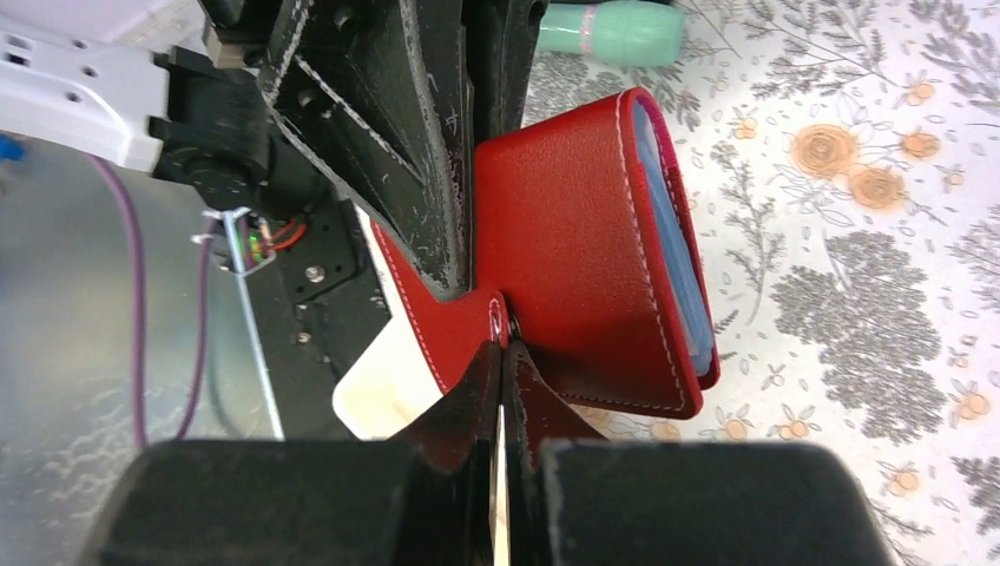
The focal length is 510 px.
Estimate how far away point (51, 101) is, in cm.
27.9
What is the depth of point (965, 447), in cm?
29.1
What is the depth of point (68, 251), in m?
0.535
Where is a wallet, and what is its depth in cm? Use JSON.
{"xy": [589, 262], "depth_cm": 12.3}
